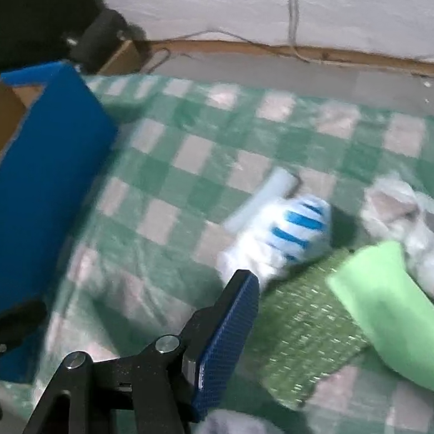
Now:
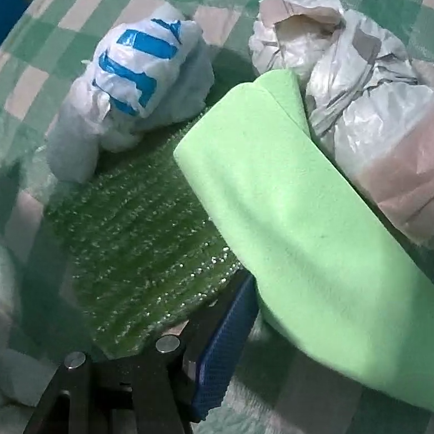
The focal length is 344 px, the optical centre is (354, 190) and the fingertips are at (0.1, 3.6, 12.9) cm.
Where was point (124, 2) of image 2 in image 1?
[234, 154]
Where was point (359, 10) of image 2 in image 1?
[417, 181]
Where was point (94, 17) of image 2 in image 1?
[209, 164]
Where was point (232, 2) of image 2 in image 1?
[328, 167]
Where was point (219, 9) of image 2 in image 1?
[319, 172]
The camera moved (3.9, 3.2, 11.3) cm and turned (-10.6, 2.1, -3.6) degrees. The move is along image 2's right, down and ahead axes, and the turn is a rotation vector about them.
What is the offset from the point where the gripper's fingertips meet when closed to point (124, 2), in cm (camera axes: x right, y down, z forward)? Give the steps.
Same point in image 1: (234, 154)
Lens distortion: too large to triangulate
Depth by eye ≈ 16.2 cm
Right of the camera ≈ -15.0 cm
Down from the camera ≈ -12.3 cm
From the fingertips = (right, down, depth) - fingertips = (-15.0, -12.3, 16.2) - (0.1, 3.6, 12.9) = (-15.1, -15.9, 3.3) cm
Is that point where the fingertips would close? no
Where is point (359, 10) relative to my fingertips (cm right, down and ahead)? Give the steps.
Same point in image 1: (417, 181)
Lens distortion: too large to triangulate
Depth by eye ≈ 16.0 cm
Right of the camera ≈ 0.3 cm
Down from the camera ≈ -9.3 cm
From the fingertips = (right, down, depth) - fingertips = (0.3, -9.3, 16.0) - (0.1, 3.6, 12.9) = (0.2, -12.9, 3.1) cm
Is that point where the fingertips would close? no
